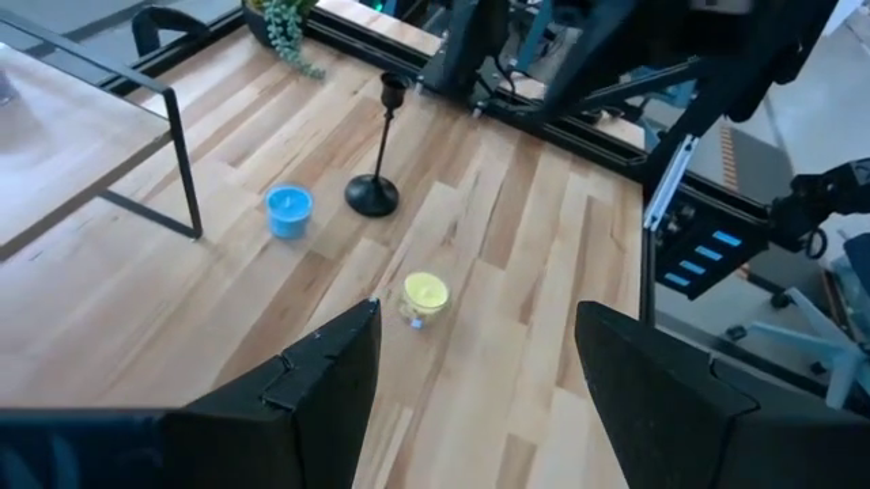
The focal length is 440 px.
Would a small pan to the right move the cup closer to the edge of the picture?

Yes.

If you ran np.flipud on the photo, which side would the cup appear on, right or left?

Left.

